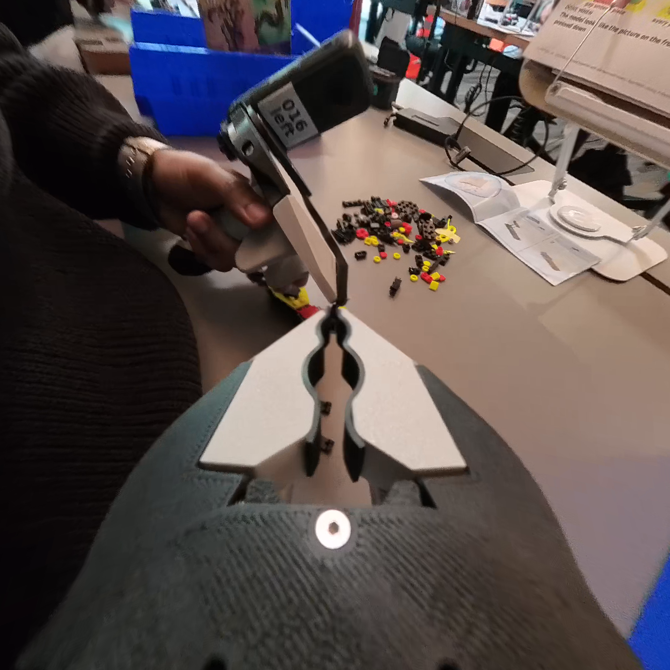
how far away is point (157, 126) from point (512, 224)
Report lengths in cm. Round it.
approx. 55 cm

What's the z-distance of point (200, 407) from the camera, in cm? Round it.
approx. 8 cm

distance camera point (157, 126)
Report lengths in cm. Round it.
approx. 43 cm

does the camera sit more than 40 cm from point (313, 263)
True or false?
false

